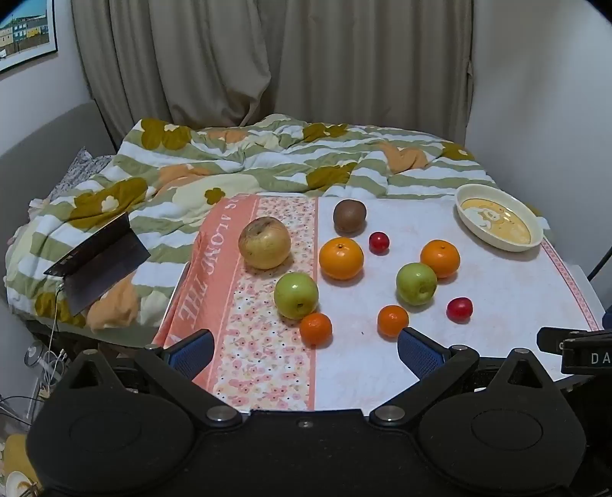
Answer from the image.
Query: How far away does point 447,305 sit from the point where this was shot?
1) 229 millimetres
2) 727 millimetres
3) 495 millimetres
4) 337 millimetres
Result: 4
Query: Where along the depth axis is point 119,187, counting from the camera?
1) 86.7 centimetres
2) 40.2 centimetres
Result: 1
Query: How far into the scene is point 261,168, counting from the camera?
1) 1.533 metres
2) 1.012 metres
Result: 2
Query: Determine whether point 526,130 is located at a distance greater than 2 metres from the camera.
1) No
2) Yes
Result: 1
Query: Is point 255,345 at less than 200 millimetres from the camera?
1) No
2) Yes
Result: 1
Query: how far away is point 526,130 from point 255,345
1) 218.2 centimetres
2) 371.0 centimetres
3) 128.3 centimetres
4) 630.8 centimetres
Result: 3
